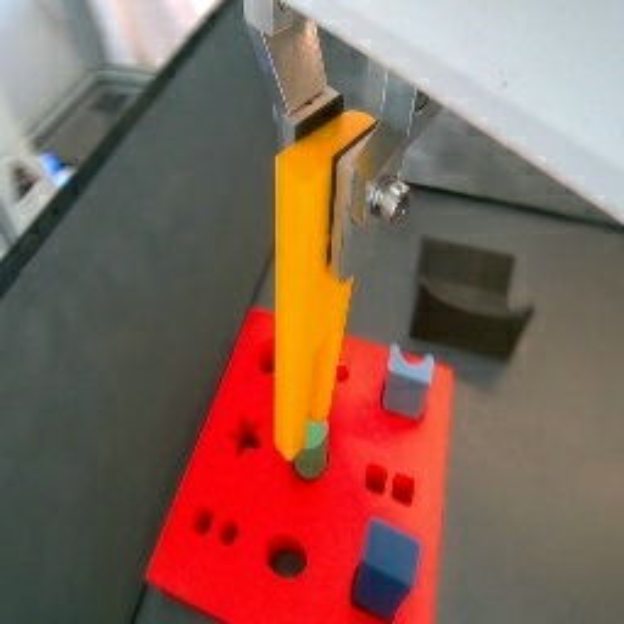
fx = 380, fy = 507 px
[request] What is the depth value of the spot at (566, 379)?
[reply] 44.3 cm.
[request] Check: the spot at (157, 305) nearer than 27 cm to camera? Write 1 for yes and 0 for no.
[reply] 0
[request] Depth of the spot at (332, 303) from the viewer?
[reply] Close to 16.8 cm.
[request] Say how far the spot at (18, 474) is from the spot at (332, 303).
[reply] Close to 29.3 cm.
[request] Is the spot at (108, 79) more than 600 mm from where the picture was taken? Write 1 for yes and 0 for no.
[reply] 1
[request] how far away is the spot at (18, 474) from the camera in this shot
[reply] Roughly 30.2 cm from the viewpoint.
